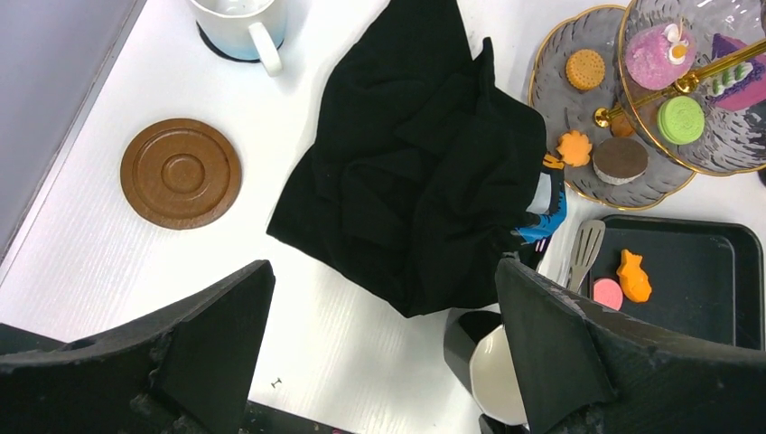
Operator: Not the length, the width: how wide is the brown coaster at [182, 169]? I need it in cm.
Robot: 11.1
Operator: Jaw opening for the orange flower cookie at [575, 146]? I need it in cm.
Robot: 3.9
Operator: Quick check: how far is the orange flower cookie at [575, 146] from the white cup at [243, 24]? I need it in cm.
Robot: 37.3
Operator: How far does the black cloth lie from the point of view of this shot? I need it in cm.
Robot: 37.2
